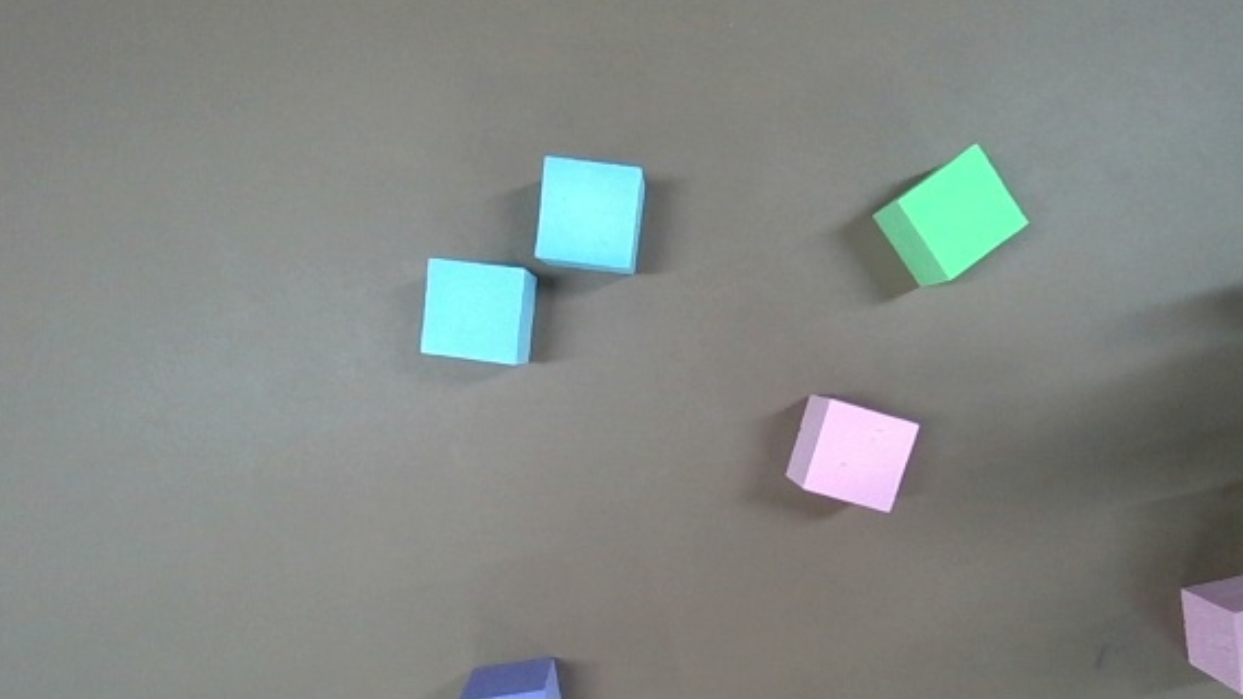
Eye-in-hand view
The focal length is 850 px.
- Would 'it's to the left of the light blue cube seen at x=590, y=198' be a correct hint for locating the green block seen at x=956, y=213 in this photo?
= no
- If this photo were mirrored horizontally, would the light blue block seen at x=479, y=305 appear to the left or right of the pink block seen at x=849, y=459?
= right
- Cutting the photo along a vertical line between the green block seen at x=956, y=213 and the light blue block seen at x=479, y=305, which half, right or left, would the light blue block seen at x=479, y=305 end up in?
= left
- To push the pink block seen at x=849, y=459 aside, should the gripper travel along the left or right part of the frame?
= right
